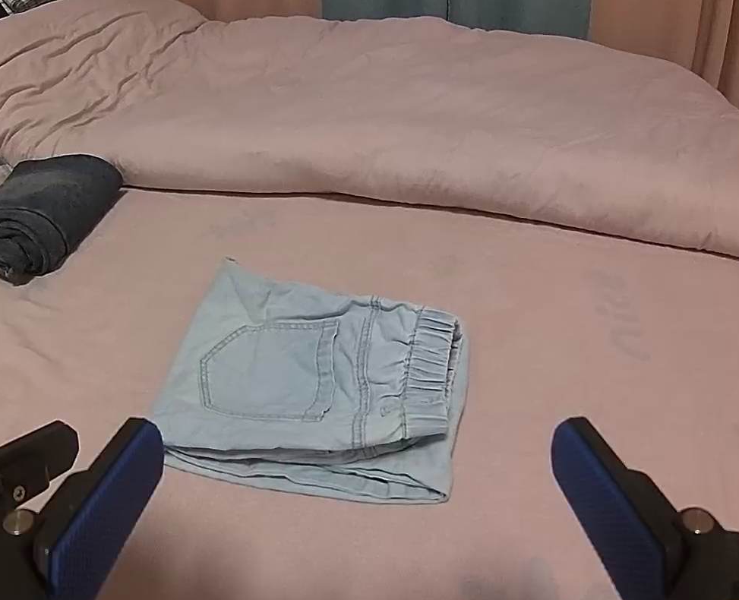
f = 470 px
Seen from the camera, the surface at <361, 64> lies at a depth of 78 cm.
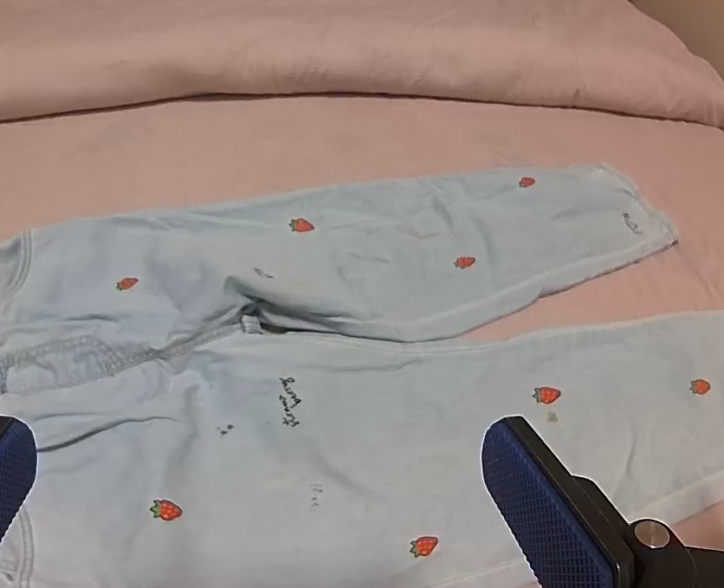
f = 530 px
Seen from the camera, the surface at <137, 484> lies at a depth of 27 cm.
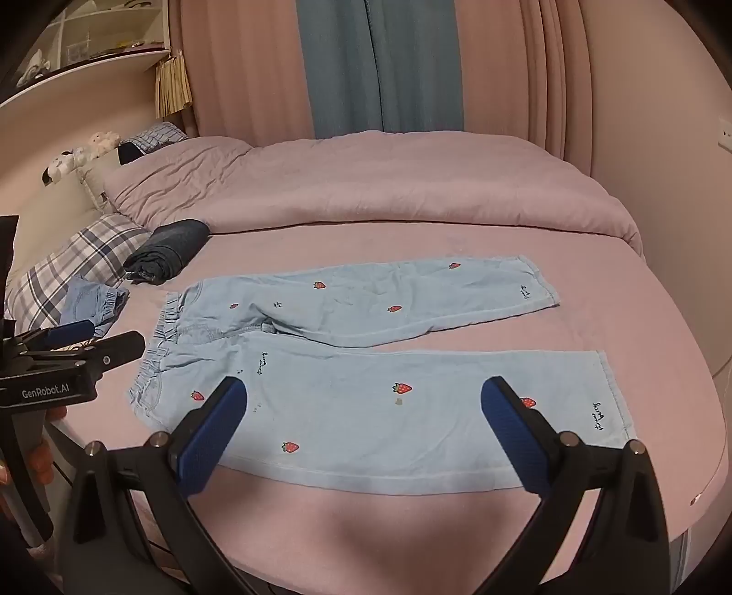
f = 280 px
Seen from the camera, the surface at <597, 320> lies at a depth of 32 cm.
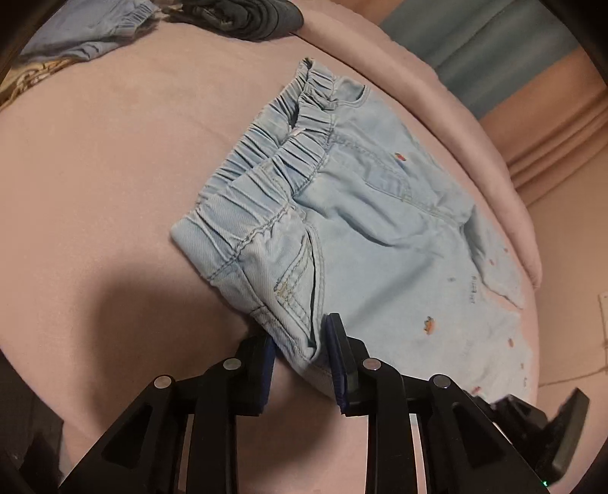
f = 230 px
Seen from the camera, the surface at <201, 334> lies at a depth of 9 cm.
